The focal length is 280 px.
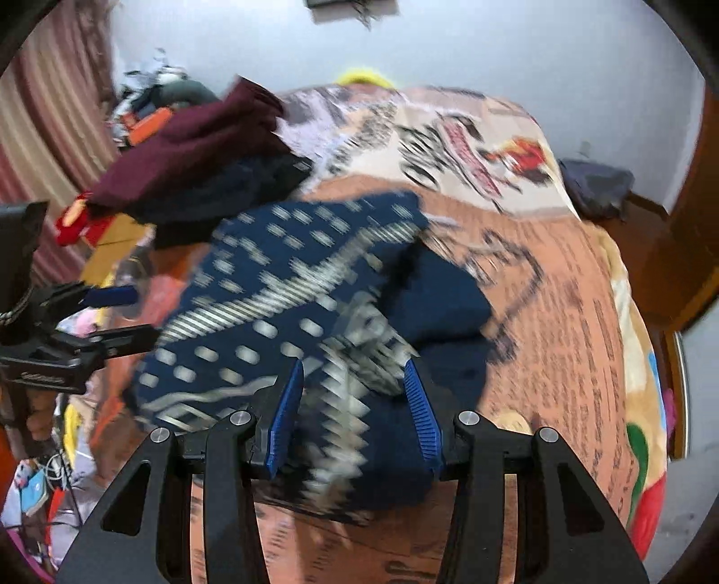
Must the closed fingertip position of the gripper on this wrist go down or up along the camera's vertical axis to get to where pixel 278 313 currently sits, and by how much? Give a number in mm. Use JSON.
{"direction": "up", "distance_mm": 28}

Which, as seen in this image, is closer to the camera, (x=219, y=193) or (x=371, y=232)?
(x=371, y=232)

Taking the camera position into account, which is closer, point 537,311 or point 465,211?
point 537,311

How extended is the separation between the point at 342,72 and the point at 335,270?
1405mm

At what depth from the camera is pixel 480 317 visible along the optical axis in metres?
0.173

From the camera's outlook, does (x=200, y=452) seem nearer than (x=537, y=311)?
Yes

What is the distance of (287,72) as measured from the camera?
1067mm

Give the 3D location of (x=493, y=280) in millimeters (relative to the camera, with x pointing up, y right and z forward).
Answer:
(20, 144, 252)

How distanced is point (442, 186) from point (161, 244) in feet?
1.513

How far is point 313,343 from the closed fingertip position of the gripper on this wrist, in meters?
0.039

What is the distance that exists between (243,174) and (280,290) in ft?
0.734

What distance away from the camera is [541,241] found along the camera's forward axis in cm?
26.5

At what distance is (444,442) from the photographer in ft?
0.223

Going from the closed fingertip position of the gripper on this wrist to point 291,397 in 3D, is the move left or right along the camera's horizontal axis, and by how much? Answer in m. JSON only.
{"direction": "left", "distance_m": 0.022}

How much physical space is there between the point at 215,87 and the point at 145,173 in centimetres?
154.6

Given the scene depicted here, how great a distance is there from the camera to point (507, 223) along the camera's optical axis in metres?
0.319

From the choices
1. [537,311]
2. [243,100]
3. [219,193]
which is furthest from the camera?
[219,193]

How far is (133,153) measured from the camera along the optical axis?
0.243 m

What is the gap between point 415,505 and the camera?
11.5 cm

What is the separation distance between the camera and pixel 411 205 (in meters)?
0.217

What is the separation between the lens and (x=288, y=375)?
0.329 ft

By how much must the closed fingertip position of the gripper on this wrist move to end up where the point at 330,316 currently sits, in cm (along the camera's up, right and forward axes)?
(2.7, -1.3, 4.0)

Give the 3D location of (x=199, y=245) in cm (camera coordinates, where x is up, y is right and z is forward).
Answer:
(8.6, -23.9, 38.7)

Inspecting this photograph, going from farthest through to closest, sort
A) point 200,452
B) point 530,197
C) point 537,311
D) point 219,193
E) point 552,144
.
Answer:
point 552,144, point 530,197, point 219,193, point 537,311, point 200,452

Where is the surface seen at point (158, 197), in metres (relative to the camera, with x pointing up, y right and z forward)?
(0.128, -0.239, 0.266)

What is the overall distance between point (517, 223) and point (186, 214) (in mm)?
454

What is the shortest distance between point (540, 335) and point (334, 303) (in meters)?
0.154
